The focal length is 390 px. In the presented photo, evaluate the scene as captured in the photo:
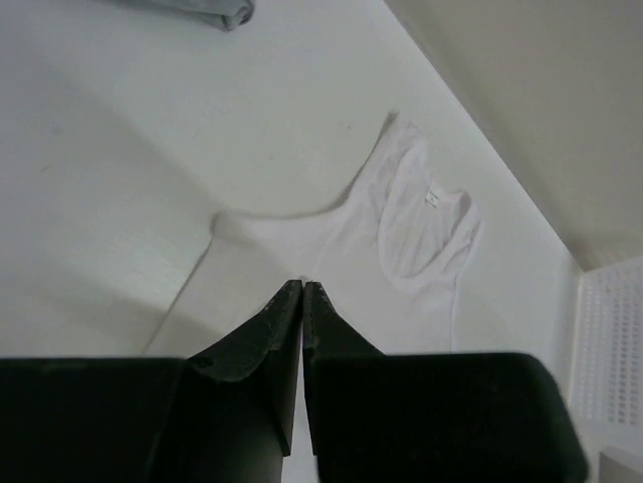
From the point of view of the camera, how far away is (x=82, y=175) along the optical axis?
0.232 metres

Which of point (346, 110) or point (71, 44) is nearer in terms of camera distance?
point (71, 44)

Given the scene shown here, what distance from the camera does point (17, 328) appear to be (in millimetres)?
204

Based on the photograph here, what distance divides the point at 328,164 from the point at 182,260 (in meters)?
0.161

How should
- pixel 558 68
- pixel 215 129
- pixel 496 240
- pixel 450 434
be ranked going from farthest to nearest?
pixel 496 240
pixel 558 68
pixel 215 129
pixel 450 434

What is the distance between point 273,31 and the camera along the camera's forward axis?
1.101 feet

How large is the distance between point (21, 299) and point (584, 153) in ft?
2.112

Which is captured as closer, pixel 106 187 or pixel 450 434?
pixel 450 434

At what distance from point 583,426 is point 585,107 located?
1.501ft

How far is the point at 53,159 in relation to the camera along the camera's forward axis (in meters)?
0.224

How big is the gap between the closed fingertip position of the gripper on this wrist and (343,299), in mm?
202

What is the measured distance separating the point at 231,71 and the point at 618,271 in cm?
69.3

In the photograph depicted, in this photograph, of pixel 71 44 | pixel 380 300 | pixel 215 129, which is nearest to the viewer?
pixel 71 44

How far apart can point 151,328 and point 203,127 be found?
0.145 meters

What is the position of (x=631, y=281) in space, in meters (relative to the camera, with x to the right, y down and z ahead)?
(0.510, 0.055, 0.622)

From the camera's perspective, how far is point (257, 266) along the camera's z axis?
298mm

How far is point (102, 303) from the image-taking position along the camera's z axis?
0.755ft

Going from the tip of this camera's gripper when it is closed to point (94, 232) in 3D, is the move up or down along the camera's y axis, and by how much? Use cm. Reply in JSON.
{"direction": "up", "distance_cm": 2.5}

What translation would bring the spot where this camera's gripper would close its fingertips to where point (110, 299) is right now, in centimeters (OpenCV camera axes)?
(-11.7, 1.5, 8.3)

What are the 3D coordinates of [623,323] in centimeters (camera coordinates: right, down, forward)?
(47.7, 11.8, 59.8)

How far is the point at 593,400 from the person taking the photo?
22.72 inches

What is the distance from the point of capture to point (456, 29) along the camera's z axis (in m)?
0.461

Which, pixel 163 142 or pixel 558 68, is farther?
pixel 558 68

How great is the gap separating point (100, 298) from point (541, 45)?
508mm

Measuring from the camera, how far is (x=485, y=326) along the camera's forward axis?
49.0cm

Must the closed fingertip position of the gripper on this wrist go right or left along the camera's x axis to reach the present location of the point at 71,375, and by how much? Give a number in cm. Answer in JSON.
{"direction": "left", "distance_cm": 1.6}

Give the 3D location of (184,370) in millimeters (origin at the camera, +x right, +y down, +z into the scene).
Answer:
(-11, 10, 33)
